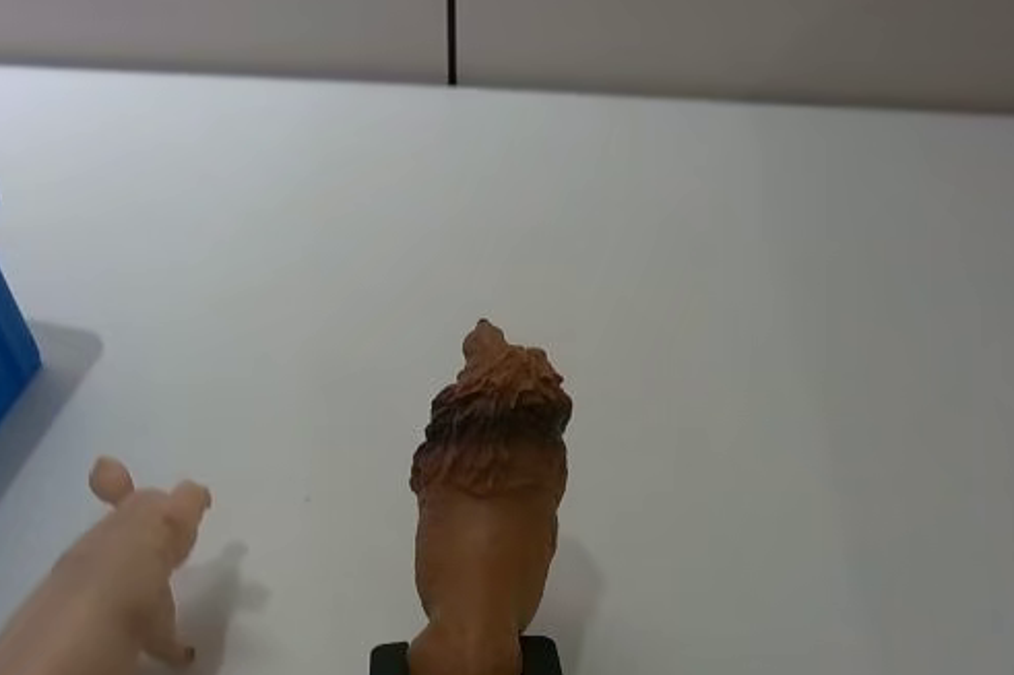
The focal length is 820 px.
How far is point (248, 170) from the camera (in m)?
0.383
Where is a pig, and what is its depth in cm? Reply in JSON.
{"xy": [65, 657], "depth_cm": 16.3}
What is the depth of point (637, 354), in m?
0.301
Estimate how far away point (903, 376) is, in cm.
29.1
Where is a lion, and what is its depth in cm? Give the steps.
Pixel: (486, 523)
Opposite edges: (416, 573), (543, 592)
Size in pixels = √((543 - 416)² + (592 - 573)²) = 128 px
Actual size ≈ 2.6 cm
Distance = focal length × actual size / size in pixels = 820 × 2.6 / 128 = 16.7 cm
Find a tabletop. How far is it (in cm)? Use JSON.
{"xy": [816, 376], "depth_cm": 29.2}
